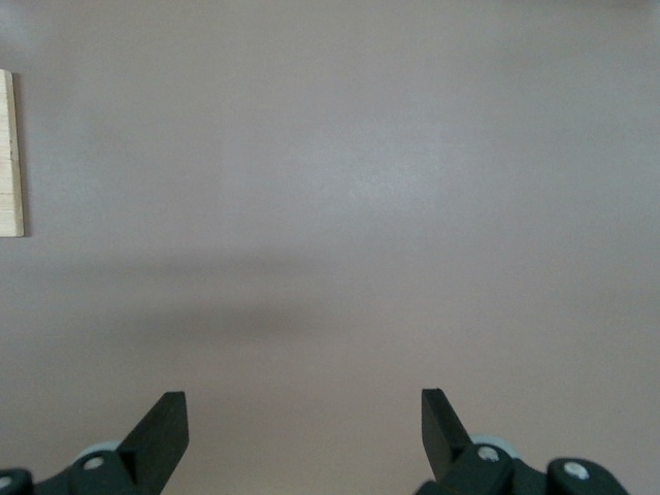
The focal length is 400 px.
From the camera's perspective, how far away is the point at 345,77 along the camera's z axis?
60.2cm

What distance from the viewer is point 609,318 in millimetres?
664

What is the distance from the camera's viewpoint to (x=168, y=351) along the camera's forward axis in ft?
2.075

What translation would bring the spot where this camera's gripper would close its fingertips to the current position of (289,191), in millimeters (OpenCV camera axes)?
(-56, -149, 452)

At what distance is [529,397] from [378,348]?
27.5 centimetres

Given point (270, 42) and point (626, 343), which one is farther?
point (626, 343)

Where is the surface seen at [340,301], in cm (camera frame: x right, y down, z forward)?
(1.3, 8.4, 63.8)

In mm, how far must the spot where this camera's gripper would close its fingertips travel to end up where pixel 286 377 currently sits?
510

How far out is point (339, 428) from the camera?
66.1cm

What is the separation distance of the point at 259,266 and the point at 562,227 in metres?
0.492

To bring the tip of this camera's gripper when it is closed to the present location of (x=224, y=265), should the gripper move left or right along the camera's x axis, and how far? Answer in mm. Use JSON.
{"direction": "left", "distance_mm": 158}

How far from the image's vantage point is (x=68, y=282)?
0.612 meters

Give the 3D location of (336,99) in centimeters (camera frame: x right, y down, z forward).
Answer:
(0.6, -22.7, 60.4)

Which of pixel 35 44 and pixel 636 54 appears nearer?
pixel 35 44

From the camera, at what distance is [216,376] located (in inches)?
25.24

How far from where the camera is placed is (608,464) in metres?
0.693

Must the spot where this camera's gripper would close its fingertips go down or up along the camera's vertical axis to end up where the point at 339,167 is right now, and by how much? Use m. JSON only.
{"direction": "up", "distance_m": 0.185}

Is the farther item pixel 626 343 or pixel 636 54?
pixel 626 343

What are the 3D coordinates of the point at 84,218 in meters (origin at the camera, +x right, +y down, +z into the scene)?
(-0.379, -0.047, 0.603)

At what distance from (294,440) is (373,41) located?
0.646 meters

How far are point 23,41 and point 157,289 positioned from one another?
40.4cm

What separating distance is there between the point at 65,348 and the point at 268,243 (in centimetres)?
36.1

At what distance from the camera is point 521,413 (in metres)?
0.674

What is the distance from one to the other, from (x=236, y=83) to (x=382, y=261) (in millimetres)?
350

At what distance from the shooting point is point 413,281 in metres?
0.641
